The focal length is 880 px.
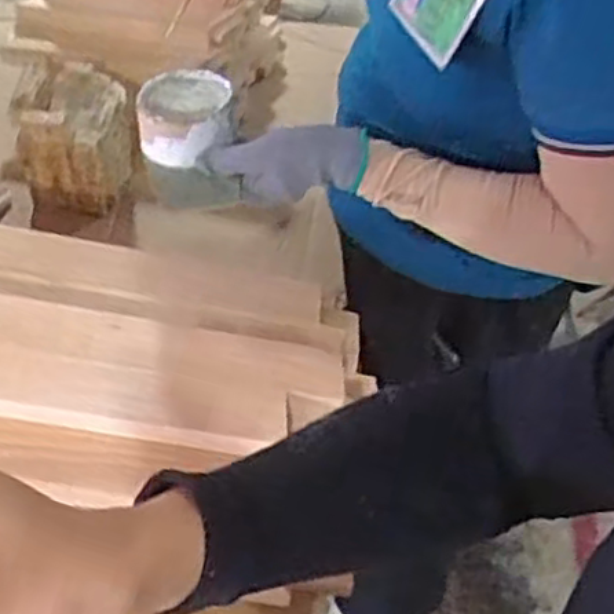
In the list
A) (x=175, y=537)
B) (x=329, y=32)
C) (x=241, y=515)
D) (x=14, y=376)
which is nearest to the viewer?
(x=175, y=537)

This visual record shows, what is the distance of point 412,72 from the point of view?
730mm

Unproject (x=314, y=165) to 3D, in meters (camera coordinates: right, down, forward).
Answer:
(0.005, -0.114, 0.710)

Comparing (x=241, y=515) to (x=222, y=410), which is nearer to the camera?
(x=241, y=515)

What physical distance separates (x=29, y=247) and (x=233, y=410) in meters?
0.273

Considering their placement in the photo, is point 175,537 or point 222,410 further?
point 222,410

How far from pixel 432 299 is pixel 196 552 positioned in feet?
1.866

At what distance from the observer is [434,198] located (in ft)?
2.311

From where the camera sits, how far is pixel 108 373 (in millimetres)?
689

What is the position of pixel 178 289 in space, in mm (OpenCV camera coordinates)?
(-116, -16, 788)

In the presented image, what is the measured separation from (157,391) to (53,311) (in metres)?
0.121

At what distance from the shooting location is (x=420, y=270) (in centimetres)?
83.3

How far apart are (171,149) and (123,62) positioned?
0.460 m

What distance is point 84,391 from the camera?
680 millimetres

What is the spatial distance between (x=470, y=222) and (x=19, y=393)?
37.7 cm

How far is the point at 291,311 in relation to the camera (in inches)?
30.98

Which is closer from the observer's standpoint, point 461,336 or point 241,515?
point 241,515

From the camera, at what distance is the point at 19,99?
953 mm

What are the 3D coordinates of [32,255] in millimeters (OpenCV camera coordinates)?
(-255, -48, 795)

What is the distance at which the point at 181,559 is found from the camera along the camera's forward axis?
0.342m

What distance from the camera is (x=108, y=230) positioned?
107.9 centimetres

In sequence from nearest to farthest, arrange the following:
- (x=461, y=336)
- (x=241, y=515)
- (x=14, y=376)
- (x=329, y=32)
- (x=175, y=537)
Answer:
(x=175, y=537), (x=241, y=515), (x=14, y=376), (x=461, y=336), (x=329, y=32)

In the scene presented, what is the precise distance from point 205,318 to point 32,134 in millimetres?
359
